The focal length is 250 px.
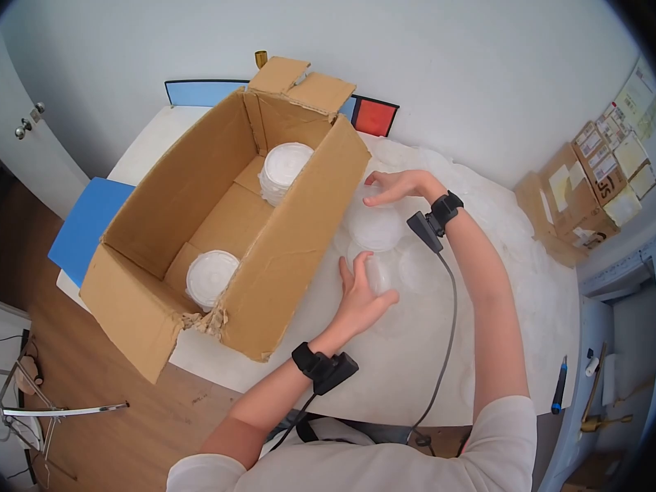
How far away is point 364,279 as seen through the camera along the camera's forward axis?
349mm

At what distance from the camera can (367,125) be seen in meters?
0.562

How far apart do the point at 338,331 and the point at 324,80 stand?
0.370 meters

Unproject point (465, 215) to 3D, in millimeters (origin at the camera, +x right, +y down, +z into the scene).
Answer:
(195, -43, 318)

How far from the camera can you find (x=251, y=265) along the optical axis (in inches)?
9.09

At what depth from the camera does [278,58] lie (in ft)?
1.088

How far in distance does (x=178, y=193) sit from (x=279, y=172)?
0.164 meters

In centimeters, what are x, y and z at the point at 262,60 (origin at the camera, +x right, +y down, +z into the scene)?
(-11.8, -35.9, 37.8)

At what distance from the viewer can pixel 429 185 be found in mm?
347

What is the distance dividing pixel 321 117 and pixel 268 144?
0.515ft

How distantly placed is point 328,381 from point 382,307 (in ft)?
0.434

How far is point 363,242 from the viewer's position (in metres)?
0.414

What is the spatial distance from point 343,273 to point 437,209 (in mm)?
172

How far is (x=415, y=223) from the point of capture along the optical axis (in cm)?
38.0

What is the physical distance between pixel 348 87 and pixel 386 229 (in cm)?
24.2

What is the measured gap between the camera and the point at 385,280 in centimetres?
32.7

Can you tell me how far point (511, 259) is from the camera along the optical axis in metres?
0.435

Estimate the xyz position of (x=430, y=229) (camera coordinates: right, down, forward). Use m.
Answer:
(0.160, -0.026, 0.369)
